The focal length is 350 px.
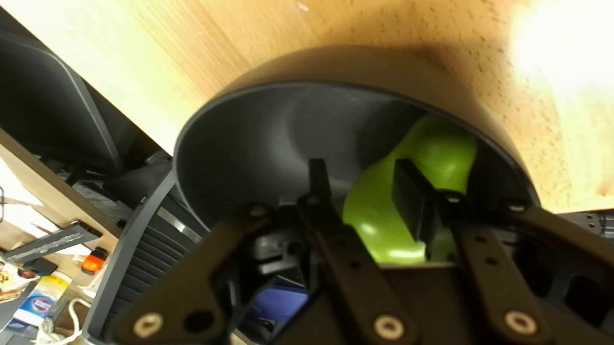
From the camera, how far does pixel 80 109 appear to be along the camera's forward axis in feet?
3.33

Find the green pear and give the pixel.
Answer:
[375, 203]

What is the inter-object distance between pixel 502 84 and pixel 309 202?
110 millimetres

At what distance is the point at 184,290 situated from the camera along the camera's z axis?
0.275 feet

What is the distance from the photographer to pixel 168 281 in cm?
8.6

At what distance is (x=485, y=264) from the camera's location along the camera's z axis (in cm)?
8.6

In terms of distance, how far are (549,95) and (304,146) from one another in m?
0.13

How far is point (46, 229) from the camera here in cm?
110.8

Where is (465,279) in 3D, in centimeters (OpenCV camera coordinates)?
(3.9, 2.6, 8.7)

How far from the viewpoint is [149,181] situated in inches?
47.25

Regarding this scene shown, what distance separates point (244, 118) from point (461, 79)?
0.368 feet

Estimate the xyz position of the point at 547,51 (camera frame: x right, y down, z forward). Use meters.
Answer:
(0.099, -0.051, 0.146)

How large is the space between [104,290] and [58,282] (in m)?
0.94

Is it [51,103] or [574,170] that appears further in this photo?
[51,103]

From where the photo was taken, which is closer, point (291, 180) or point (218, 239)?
point (218, 239)

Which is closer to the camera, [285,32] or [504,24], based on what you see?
[504,24]

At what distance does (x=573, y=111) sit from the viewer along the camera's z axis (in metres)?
0.16

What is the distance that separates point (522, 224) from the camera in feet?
0.36
